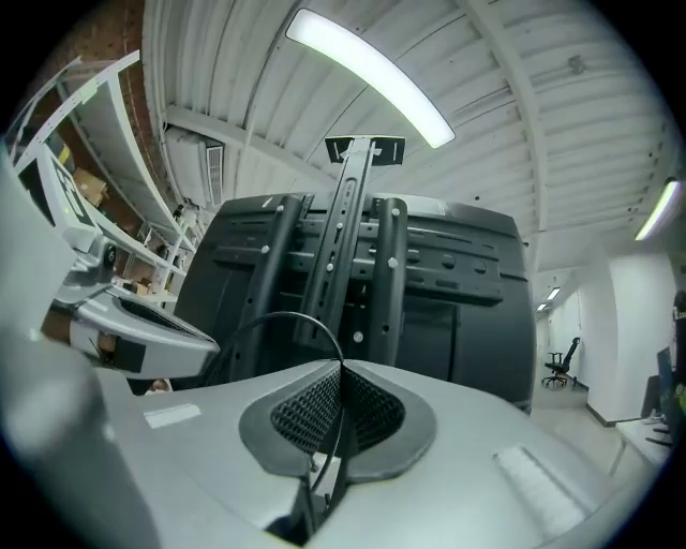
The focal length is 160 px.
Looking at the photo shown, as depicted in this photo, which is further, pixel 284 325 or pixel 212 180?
pixel 212 180

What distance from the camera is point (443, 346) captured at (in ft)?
0.946

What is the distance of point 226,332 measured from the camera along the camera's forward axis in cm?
36.2

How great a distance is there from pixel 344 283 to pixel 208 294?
1.475ft

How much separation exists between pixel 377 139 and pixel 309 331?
0.558 meters

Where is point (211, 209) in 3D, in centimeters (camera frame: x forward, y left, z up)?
(247.5, 250.8, 130.5)

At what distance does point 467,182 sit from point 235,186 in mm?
3208

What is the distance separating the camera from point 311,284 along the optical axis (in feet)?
0.929

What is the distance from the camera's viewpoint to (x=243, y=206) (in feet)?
1.819

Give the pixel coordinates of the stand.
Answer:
[344,257]

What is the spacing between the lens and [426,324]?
0.310 metres

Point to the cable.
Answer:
(326,328)

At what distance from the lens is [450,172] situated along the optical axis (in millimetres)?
1323

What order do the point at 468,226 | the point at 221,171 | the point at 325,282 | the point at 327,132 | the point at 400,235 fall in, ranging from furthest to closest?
1. the point at 221,171
2. the point at 327,132
3. the point at 468,226
4. the point at 325,282
5. the point at 400,235

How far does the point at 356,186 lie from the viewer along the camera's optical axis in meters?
0.340

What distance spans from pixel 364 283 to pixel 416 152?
1.706 meters

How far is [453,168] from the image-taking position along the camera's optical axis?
1.274 m

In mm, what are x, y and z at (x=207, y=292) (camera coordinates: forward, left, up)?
(427, 429, -45)

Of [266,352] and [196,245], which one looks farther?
[196,245]
